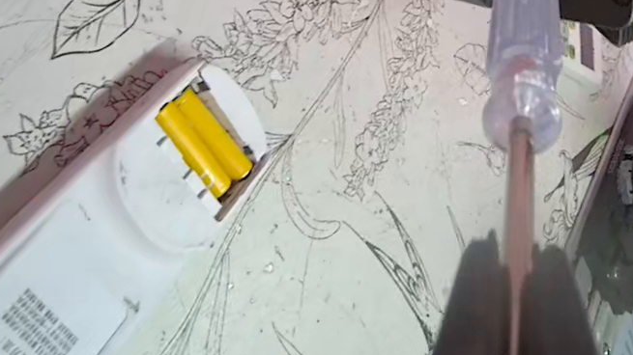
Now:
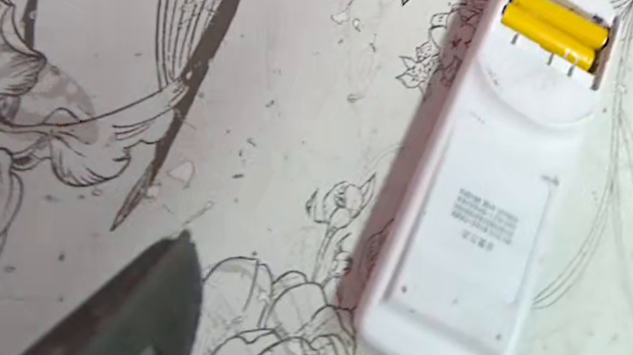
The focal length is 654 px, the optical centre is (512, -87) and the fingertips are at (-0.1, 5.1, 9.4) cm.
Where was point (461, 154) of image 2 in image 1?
[46, 248]
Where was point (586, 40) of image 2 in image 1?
[227, 167]
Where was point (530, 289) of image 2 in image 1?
out of view
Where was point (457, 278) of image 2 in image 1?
out of view
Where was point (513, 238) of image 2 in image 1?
out of view
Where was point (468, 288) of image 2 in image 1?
out of view
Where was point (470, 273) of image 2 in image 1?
out of view
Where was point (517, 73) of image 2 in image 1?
[148, 178]
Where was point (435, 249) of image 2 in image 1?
out of view
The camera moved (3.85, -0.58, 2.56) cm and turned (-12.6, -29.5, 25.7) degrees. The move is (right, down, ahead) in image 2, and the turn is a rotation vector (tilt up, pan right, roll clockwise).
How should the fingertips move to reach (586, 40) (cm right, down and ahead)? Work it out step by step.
Same point in image 1: (227, 167)
Lens distortion: small, but non-square pixels can throw off triangulation
Depth by eye ≈ 27.4 cm
Right of the camera ≈ 3.1 cm
Down from the camera ≈ 5.0 cm
From the fingertips = (right, down, depth) − fingertips = (3.1, 5.0, 27.4) − (-0.1, 5.1, 9.4) = (3.2, -0.1, 18.0) cm
Between the fingers? no
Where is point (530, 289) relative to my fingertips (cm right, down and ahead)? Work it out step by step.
Same point in image 1: out of view, so can't triangulate
Depth by eye ≈ 23.0 cm
Right of the camera ≈ 0.6 cm
Down from the camera ≈ 12.4 cm
From the fingertips = (right, down, depth) − fingertips = (0.6, 12.4, 23.0) − (-0.1, 5.1, 9.4) = (0.7, 7.3, 13.6) cm
Between the fingers? no
